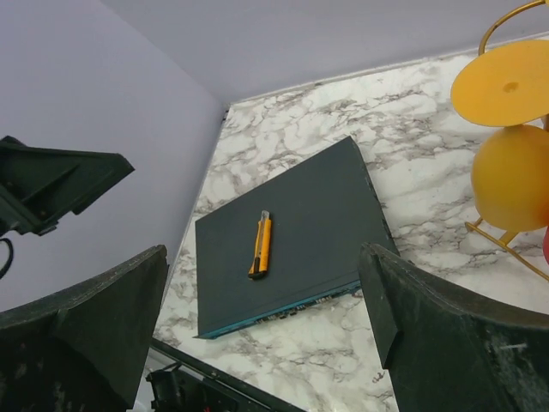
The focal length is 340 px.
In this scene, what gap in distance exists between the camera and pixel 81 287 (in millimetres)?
97

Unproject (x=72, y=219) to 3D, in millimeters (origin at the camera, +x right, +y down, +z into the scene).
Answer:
(-463, 24, 754)

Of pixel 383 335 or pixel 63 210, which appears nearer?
pixel 383 335

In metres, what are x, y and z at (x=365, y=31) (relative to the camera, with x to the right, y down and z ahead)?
(0.184, -0.367, 0.692)

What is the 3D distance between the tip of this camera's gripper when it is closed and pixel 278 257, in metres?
0.52

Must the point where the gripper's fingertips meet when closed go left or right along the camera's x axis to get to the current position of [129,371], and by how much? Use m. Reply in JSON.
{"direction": "left", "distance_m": 0.043}

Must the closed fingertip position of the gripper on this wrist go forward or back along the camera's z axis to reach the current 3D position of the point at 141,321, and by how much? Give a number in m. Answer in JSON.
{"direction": "back", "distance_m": 0.030}

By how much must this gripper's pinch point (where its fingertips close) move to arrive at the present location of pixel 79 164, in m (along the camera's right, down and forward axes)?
(-0.153, -0.055, 0.119)

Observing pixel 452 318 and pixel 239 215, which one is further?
pixel 239 215

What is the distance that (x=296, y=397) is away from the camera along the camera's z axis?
586 millimetres

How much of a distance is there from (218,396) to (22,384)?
0.70 meters

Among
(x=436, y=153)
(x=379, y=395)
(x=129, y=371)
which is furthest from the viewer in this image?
(x=436, y=153)

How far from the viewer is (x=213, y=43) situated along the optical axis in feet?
2.78

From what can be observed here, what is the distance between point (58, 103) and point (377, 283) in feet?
2.73

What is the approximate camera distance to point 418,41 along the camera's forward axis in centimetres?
68.0

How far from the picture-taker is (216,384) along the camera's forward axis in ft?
2.26

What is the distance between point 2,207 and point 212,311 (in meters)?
0.52

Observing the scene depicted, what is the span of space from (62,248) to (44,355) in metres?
0.80

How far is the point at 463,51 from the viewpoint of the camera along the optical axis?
0.65 metres

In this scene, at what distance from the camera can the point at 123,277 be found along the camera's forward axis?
0.11 meters

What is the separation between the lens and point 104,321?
95 mm

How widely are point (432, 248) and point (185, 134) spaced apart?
2.432ft

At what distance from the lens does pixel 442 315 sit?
0.08 metres

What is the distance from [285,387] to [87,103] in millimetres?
746

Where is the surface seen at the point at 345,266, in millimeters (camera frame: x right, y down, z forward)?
(118, 100, 581)

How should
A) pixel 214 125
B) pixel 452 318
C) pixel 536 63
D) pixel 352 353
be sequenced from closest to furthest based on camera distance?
pixel 452 318, pixel 536 63, pixel 352 353, pixel 214 125

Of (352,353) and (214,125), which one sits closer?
(352,353)
